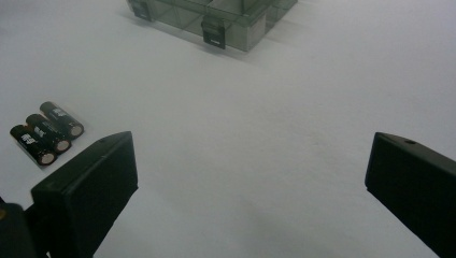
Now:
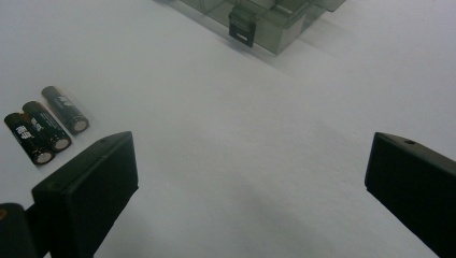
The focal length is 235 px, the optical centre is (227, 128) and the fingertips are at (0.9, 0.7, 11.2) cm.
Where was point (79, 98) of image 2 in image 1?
[73, 109]
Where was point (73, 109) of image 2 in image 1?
[68, 117]
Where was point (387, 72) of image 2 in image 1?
[344, 55]
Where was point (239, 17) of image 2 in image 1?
[210, 24]
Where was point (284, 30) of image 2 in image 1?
[249, 28]
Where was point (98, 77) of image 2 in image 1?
[89, 91]
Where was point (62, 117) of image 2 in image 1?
[58, 126]
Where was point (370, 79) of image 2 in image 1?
[330, 61]
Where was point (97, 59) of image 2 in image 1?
[87, 76]
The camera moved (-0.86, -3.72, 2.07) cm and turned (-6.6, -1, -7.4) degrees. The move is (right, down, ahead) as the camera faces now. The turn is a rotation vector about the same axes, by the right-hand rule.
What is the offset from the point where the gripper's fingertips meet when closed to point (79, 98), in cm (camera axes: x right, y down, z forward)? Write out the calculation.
In image 1: (73, 109)
Lens distortion: small
Without the rotation = (73, 109) rotated by (6.6, 1, 7.4) degrees = (81, 62)
Parallax in y = 62 - 98 = -36 px
Pixels from centre = 62 - 128 = -66 px
Depth = (focal length · move down - pixels from centre · move ahead) / parallax = (235 · (-3.72) - (-66) · 2.07) / (-36) = (-874.2 - (-136.62)) / (-36) = -737.58 / (-36) = 20.5 cm
Right of the camera ≈ -13.1 cm
Down from the camera ≈ -2.7 cm
From the fingertips = (right, down, depth) - fingertips = (-13.1, -2.7, 20.5) - (0.9, 0.7, 11.2) = (-14.0, -3.4, 9.3) cm
Is that point where the fingertips would close? no
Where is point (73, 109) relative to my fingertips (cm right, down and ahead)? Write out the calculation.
In image 1: (68, 117)
Lens distortion: small
Without the rotation = (68, 117) rotated by (6.6, 1, 7.4) degrees = (76, 70)
Parallax in y = 70 - 109 = -39 px
Pixels from centre = 70 - 128 = -58 px
Depth = (focal length · move down - pixels from centre · move ahead) / parallax = (235 · (-3.72) - (-58) · 2.07) / (-39) = (-874.2 - (-120.06)) / (-39) = -754.14 / (-39) = 19.3 cm
Right of the camera ≈ -12.8 cm
Down from the camera ≈ -1.6 cm
From the fingertips = (right, down, depth) - fingertips = (-12.8, -1.6, 19.3) - (0.9, 0.7, 11.2) = (-13.7, -2.3, 8.1) cm
Is that point where the fingertips would close? no
